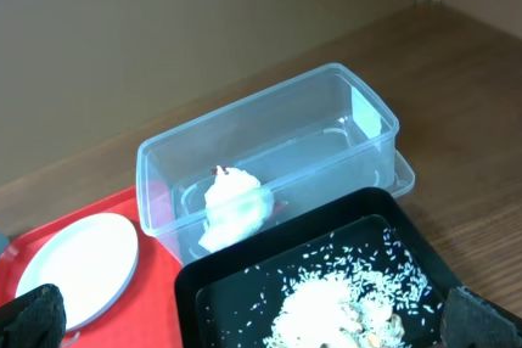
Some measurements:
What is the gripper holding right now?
Nothing that can be seen
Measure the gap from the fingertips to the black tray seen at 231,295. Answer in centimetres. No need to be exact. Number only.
38
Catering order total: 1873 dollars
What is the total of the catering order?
1873 dollars
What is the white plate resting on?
The white plate is on a red surface that looks like a tray.
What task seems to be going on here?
Sorting or moving food between containers
